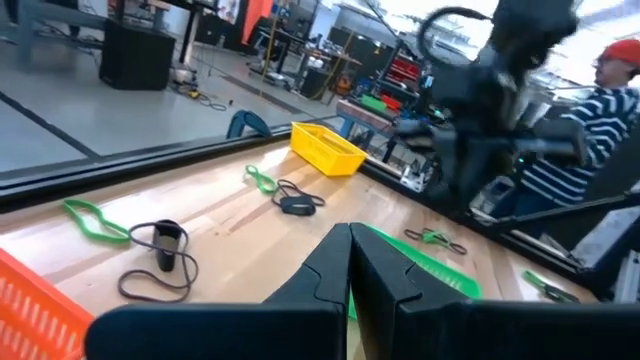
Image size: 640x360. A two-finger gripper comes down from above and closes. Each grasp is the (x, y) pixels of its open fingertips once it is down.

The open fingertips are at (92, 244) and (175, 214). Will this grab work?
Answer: No

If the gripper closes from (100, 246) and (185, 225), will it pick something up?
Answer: Yes

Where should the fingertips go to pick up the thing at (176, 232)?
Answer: [[127, 262], [195, 244]]

